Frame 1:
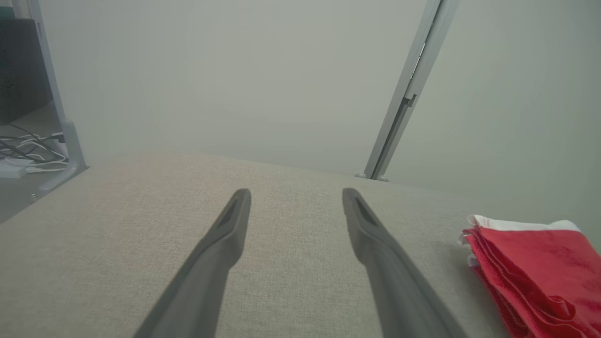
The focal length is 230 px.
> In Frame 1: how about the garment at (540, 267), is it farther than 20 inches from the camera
no
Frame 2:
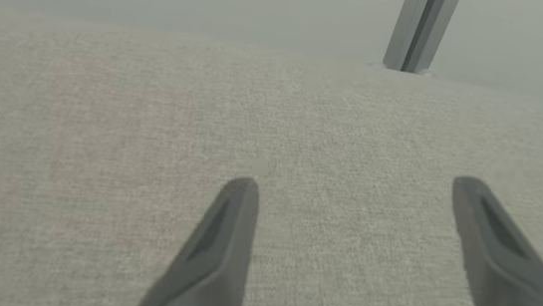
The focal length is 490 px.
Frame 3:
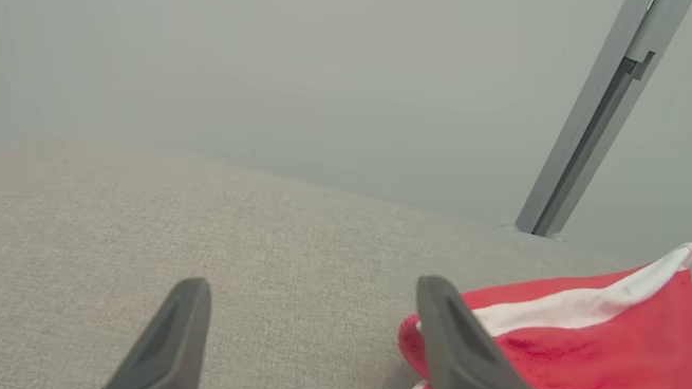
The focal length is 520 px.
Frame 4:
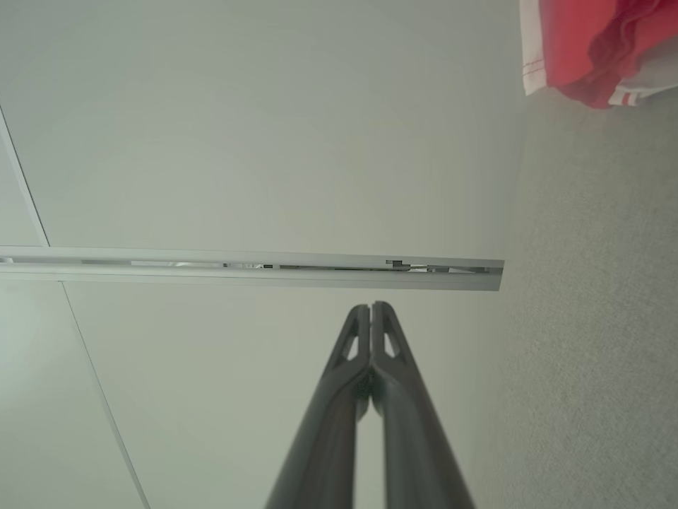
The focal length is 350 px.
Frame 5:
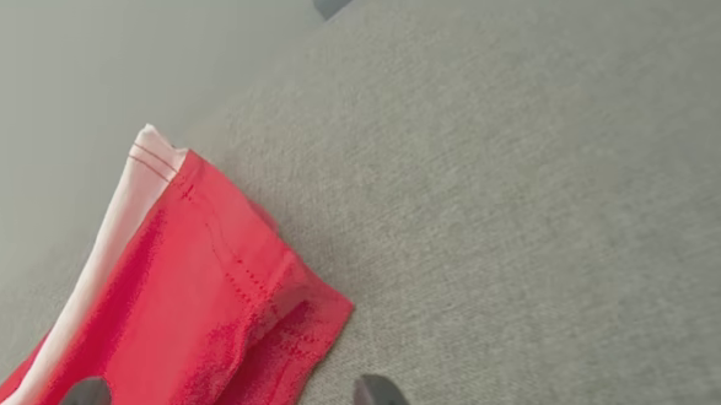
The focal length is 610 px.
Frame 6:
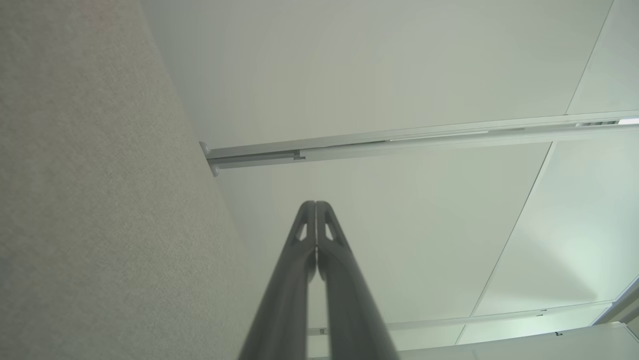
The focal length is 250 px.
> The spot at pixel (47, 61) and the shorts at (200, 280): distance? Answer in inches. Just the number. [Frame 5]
17
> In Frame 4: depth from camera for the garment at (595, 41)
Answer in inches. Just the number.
5
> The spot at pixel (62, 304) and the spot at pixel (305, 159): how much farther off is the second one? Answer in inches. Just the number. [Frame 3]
18
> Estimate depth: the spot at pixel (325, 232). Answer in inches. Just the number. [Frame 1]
11
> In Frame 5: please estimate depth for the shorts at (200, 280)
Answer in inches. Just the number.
8
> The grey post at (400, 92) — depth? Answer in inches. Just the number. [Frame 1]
23
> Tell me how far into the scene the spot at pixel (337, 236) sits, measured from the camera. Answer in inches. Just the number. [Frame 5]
9
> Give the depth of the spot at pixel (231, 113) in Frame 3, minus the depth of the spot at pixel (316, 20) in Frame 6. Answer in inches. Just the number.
8
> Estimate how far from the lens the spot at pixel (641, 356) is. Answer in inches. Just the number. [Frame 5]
6
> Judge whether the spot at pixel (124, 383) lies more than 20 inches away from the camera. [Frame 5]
no
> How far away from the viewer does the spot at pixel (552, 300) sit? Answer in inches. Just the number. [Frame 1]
6
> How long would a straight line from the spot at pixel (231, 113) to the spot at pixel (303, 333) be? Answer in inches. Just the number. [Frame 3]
19
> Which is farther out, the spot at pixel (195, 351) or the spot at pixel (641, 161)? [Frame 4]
spot at pixel (195, 351)
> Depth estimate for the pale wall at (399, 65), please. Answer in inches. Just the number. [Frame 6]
20
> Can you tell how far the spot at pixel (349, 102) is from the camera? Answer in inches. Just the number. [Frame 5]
10
